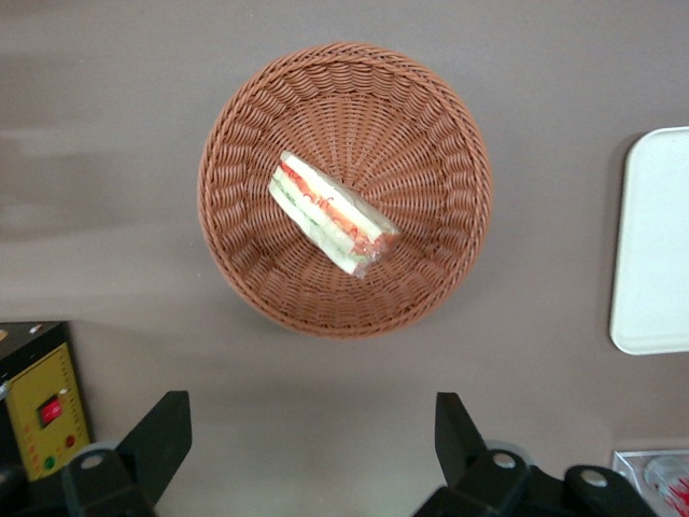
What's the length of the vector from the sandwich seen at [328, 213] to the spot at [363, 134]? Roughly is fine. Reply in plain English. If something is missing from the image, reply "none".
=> 114 millimetres
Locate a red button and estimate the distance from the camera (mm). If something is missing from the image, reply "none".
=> [48, 415], 464 millimetres
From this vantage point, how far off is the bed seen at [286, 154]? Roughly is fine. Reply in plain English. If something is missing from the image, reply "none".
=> none
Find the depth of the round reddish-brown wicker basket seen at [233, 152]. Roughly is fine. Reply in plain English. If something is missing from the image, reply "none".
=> Looks like 422 millimetres.
